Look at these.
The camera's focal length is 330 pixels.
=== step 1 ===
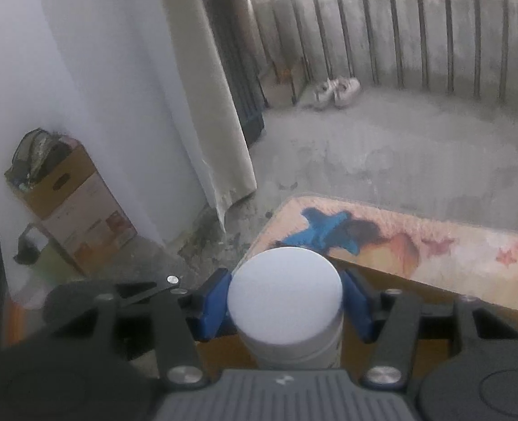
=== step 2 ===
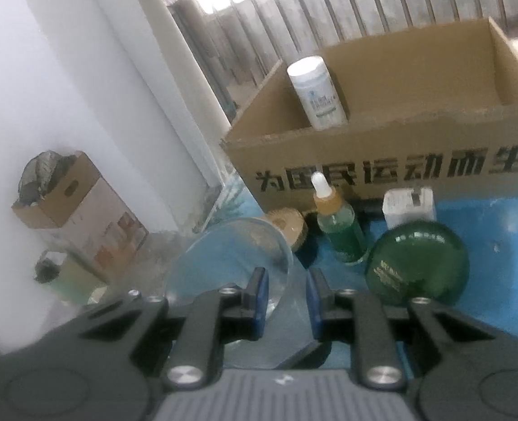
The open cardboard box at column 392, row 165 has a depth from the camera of 1 foot.
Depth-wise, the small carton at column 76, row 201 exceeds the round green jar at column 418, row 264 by 3 feet.
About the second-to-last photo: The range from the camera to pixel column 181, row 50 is 3 feet.
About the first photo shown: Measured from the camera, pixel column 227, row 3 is 4 feet away.
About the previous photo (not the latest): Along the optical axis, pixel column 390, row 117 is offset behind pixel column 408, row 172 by 1 foot.
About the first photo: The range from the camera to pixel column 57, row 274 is 4 feet.
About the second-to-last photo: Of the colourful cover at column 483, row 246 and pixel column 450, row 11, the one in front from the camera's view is the colourful cover at column 483, row 246.
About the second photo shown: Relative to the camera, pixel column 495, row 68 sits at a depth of 1 foot.
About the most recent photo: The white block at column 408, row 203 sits 1 foot from the camera.
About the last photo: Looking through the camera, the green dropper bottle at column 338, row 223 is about 1 foot away.
